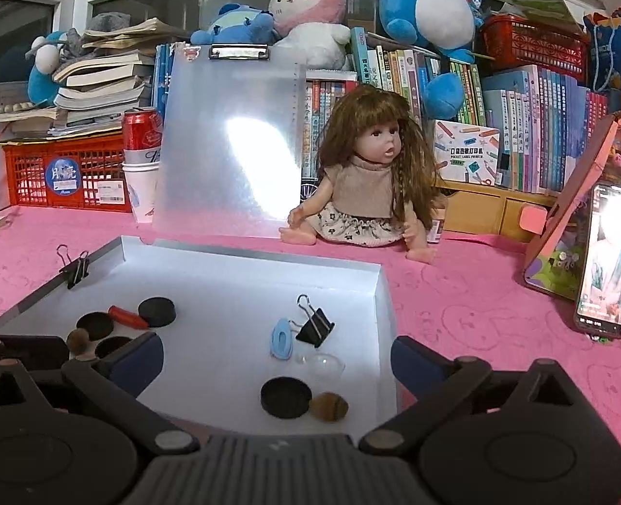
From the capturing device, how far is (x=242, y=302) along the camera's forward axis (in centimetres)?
33.3

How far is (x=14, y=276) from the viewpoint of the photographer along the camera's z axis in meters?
0.330

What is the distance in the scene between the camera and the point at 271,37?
22.66 inches

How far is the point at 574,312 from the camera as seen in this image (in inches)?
12.42

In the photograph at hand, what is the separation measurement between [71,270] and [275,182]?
0.321 meters

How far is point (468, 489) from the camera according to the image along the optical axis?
0.043 meters

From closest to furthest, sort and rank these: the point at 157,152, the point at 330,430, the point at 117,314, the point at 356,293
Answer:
the point at 330,430, the point at 117,314, the point at 356,293, the point at 157,152

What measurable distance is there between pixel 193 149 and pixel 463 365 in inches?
20.52

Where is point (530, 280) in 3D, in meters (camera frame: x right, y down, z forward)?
(0.285, 0.036, 0.405)

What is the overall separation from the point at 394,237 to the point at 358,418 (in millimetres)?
317

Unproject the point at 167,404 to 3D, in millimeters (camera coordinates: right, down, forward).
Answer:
(-92, 101, 209)

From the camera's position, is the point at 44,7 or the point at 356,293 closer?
the point at 356,293

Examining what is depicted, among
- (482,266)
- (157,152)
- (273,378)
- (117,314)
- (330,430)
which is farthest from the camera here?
(157,152)

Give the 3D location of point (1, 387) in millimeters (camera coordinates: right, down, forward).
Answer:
(-72, 33, 57)

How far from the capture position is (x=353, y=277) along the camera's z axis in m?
0.366

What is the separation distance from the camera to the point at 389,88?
22.65 inches

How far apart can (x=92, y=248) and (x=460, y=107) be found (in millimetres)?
595

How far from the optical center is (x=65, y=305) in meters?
0.283

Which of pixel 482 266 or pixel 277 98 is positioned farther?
pixel 277 98

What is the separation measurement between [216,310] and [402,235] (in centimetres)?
28.7

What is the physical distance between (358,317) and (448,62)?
1.581ft

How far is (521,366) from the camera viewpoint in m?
0.269

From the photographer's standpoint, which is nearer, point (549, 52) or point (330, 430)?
point (330, 430)
